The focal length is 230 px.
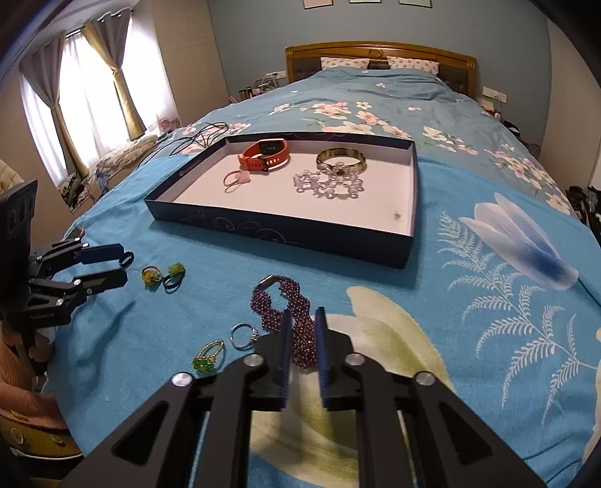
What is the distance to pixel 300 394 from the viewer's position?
0.111 meters

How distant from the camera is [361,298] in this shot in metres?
0.146

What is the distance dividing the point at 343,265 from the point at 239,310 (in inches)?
3.17

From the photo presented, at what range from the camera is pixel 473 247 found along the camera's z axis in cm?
15.7

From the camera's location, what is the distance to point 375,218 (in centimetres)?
19.4

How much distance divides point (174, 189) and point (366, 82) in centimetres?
159.5

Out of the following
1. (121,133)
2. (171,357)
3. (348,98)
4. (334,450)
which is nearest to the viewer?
(334,450)

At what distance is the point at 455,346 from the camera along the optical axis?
11.1 cm

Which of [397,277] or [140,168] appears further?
[140,168]

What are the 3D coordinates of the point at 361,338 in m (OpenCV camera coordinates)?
(0.035, 0.046, 0.127)

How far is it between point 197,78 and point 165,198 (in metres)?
2.667

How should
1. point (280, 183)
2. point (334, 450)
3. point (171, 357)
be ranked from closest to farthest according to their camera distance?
point (334, 450) < point (171, 357) < point (280, 183)

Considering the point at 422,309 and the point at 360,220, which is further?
the point at 360,220

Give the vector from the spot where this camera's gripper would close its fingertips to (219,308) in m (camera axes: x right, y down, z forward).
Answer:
(-0.060, -0.002, 0.026)

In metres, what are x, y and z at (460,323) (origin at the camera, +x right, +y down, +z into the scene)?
(0.103, 0.041, 0.120)

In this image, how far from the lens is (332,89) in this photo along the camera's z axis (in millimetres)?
912

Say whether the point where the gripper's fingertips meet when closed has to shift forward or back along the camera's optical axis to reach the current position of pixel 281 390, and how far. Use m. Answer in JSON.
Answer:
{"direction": "back", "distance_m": 0.062}

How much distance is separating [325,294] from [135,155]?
232.2 cm

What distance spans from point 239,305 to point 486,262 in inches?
7.80

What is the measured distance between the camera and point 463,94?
118.2 centimetres

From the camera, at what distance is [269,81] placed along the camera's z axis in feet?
6.449

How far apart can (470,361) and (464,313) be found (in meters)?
0.034

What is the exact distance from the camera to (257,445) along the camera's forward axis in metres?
0.092

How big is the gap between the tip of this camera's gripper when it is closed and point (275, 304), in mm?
30

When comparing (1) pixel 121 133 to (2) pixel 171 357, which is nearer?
(2) pixel 171 357

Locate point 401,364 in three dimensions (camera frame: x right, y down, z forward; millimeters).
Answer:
(56, 59, 112)

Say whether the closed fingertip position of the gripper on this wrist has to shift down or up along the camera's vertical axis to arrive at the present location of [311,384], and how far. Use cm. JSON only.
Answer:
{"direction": "down", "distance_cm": 3.2}
